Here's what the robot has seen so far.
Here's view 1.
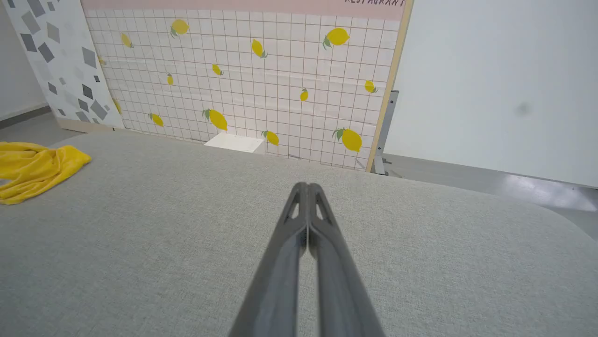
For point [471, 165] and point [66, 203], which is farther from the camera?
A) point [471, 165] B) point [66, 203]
A)
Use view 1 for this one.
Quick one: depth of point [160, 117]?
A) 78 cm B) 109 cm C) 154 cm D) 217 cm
B)
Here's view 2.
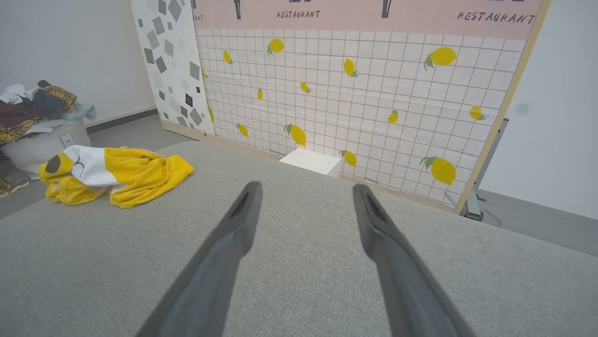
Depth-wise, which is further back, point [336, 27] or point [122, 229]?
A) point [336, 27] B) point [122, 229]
A)
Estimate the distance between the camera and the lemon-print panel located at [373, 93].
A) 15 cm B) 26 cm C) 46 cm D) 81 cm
D)
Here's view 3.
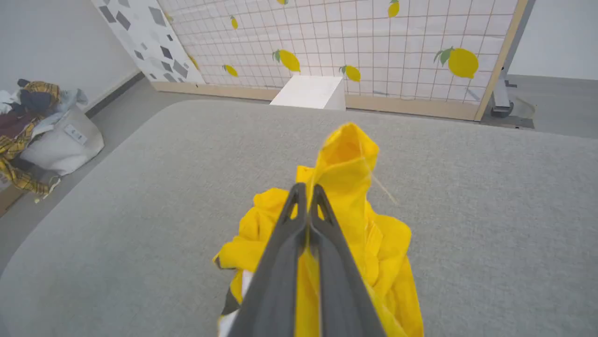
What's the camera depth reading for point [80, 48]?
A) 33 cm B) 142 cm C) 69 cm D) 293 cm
B)
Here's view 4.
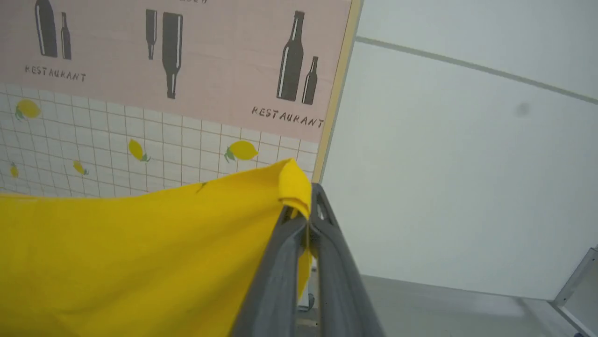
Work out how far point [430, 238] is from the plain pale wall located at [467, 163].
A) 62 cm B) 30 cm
B)
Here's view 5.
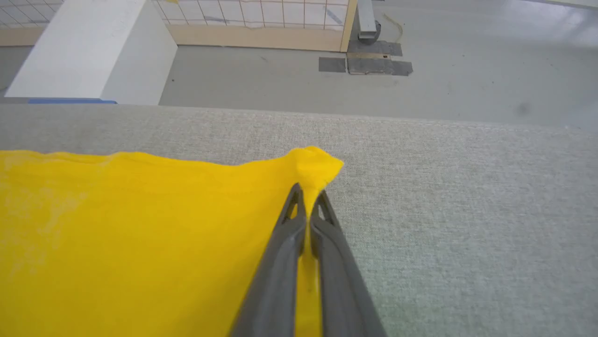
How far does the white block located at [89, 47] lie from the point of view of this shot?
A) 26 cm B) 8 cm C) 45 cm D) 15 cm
C)
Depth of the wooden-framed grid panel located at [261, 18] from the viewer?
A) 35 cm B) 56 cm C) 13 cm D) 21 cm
B)
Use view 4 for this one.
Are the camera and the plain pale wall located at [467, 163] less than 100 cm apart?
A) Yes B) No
A)
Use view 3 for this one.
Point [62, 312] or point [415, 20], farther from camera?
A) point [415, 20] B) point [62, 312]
A)
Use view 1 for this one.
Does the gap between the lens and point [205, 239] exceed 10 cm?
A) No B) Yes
B)
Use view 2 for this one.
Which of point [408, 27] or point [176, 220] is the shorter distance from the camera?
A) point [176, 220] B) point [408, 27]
A)
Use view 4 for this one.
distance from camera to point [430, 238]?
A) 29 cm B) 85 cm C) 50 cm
B)
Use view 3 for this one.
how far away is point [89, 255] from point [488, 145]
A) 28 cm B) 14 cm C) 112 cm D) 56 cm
D)
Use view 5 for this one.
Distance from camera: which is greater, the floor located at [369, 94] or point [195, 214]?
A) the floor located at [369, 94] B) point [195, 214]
A)
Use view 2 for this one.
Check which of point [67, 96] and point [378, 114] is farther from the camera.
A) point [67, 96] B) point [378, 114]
A)
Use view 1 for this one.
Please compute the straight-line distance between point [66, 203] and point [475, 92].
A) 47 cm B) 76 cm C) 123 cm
C)
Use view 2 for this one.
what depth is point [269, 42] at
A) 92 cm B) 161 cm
A)
